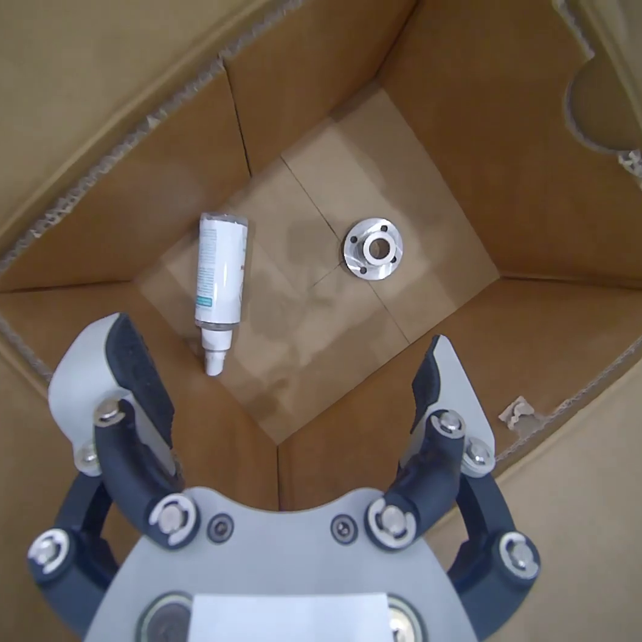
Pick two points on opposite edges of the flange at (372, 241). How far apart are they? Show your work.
True size ≈ 5.7 cm
Endpoints: (372, 217), (372, 281)
Size in the image = 281 - 217 = 64 px
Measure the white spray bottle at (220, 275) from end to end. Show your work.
True size ≈ 14.1 cm
Endpoints: (215, 376), (224, 214)
Size in the image = √((224 - 215)² + (376 - 214)²) = 162 px
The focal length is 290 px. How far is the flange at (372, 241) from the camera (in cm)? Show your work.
Depth = focal length · true size / size in the image = 290 · 5.7 / 64 = 25.8 cm
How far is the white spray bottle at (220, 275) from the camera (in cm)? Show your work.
Depth = focal length · true size / size in the image = 290 · 14.1 / 162 = 25.2 cm
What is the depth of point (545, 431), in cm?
13.5
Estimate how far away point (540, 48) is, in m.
0.130
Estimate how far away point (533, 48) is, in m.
0.133
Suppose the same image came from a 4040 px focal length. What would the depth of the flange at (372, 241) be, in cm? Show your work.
Depth = focal length · true size / size in the image = 4040 · 5.7 / 64 = 359.8 cm
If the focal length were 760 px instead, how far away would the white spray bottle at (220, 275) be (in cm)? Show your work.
Depth = focal length · true size / size in the image = 760 · 14.1 / 162 = 66.1 cm
